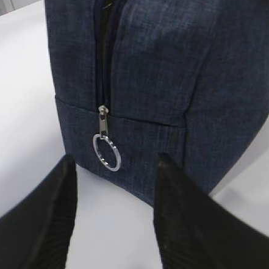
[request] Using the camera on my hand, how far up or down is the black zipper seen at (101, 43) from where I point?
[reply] It's 36mm up.
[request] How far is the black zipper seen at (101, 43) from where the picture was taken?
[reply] The depth is 178mm.
